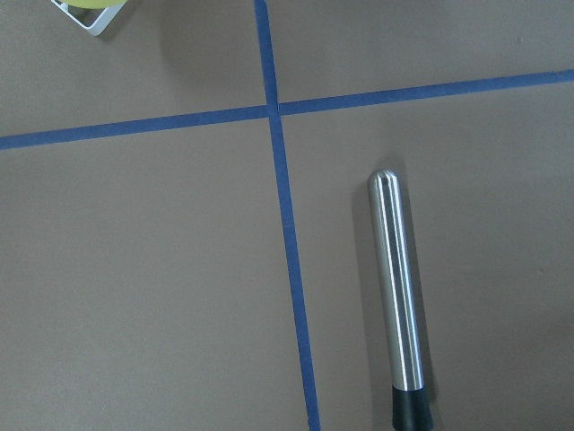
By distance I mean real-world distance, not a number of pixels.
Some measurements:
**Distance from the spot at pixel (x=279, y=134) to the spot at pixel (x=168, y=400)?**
about 235 millimetres

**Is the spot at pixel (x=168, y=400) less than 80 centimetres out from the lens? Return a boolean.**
true

